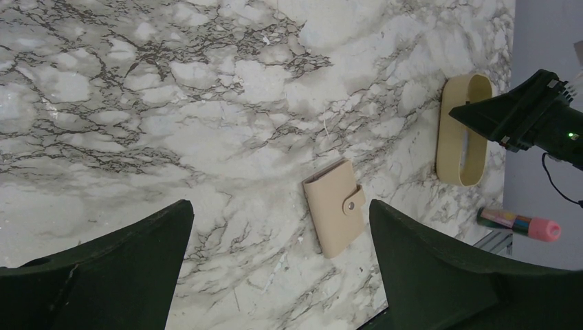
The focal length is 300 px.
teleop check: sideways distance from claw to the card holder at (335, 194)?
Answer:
Should be 5.7 cm right.
